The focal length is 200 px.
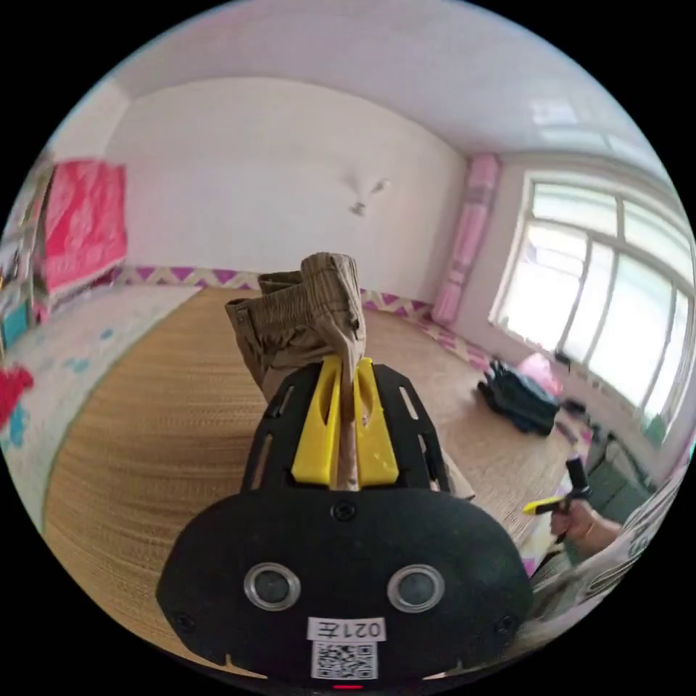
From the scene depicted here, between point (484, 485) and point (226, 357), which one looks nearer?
point (484, 485)

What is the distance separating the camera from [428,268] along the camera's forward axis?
2.450 meters

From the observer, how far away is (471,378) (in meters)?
1.244

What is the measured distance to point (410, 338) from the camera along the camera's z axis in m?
1.724

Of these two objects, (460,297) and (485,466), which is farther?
(460,297)

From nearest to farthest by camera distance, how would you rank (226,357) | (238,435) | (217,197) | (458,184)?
(238,435)
(226,357)
(217,197)
(458,184)

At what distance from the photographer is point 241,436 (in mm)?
484

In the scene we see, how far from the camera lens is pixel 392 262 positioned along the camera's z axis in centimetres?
226.4

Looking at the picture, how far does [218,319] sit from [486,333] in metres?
2.598

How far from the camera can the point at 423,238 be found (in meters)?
2.219

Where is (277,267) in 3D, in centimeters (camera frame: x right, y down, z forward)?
(-72.3, -86.4, 187.3)

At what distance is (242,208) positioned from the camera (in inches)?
57.79

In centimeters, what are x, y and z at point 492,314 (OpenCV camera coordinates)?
(166.5, -46.7, 202.1)

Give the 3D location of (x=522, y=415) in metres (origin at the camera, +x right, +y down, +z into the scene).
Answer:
(0.884, 0.313, 0.798)

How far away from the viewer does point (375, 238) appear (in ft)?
6.734

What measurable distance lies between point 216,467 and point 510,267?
112.96 inches

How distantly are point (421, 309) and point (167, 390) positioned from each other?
111.83 inches

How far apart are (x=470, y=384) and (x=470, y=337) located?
1.412 metres

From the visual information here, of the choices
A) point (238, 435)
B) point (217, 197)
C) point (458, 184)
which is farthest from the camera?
point (458, 184)

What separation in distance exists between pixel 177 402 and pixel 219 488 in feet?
1.094

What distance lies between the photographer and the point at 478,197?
1739 mm

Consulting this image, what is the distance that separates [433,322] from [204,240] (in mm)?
2885

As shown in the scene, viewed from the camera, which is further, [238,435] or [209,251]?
[209,251]
